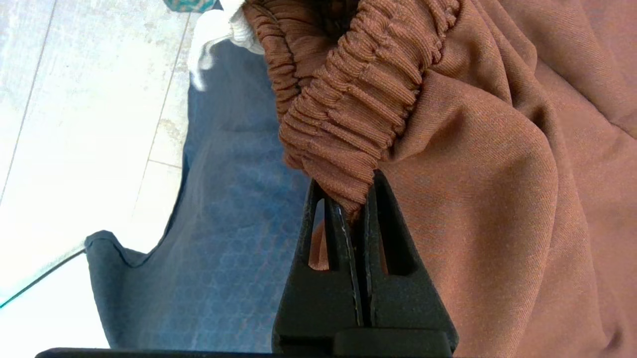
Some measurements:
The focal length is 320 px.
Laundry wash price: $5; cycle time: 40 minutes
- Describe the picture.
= A black gripper pinches the gathered edge of a brown garment, with dark blue fabric beside it on a pale surface.
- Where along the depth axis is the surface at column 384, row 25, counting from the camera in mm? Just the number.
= 107
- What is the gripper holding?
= Gathered brown fabric
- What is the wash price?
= $5
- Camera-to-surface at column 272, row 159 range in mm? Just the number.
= 169
